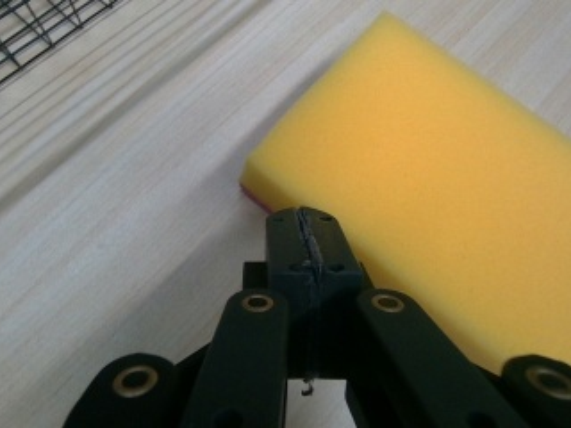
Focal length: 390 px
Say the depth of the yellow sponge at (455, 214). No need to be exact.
about 12 centimeters
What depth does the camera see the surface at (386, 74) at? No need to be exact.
about 13 centimeters
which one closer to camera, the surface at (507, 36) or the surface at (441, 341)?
the surface at (441, 341)
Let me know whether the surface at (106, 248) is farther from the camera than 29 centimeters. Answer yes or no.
no
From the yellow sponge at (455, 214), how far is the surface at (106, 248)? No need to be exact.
about 11 centimeters
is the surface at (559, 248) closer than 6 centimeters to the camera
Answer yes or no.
no
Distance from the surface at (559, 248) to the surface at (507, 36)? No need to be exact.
about 10 centimeters
